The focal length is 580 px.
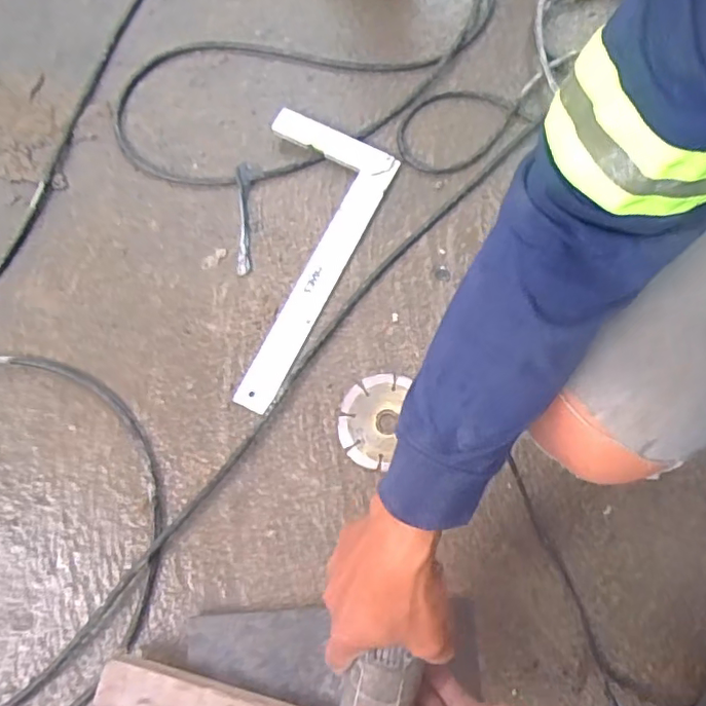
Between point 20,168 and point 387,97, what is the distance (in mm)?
492

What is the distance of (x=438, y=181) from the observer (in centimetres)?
71.7

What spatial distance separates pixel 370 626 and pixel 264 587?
0.783 feet

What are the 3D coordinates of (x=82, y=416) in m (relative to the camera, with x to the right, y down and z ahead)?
(-0.303, 0.071, 0.677)

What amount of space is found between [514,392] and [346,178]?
1.543 feet

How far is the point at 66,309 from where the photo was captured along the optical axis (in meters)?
0.725

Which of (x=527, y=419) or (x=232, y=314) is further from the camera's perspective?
(x=232, y=314)

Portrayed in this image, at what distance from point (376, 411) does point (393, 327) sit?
0.333 feet

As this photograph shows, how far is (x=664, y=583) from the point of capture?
1.871 feet

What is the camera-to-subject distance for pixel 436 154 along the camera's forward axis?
727 mm

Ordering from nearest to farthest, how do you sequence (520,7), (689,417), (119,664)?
1. (689,417)
2. (119,664)
3. (520,7)

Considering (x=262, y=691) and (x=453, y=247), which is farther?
(x=453, y=247)

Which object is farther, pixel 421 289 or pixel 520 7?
pixel 520 7

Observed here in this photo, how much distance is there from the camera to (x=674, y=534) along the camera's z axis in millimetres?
580

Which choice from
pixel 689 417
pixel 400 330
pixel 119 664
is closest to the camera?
pixel 689 417

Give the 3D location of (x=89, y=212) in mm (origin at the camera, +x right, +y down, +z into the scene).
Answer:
(-332, -180, 756)

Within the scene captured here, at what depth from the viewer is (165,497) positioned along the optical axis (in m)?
0.643

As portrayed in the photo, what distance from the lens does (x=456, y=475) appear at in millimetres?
361

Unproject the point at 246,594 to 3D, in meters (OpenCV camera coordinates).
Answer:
(-0.109, 0.248, 0.611)

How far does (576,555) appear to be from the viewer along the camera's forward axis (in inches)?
23.13

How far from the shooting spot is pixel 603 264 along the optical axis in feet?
1.016

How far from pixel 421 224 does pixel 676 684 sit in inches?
21.73

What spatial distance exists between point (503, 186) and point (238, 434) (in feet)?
1.431
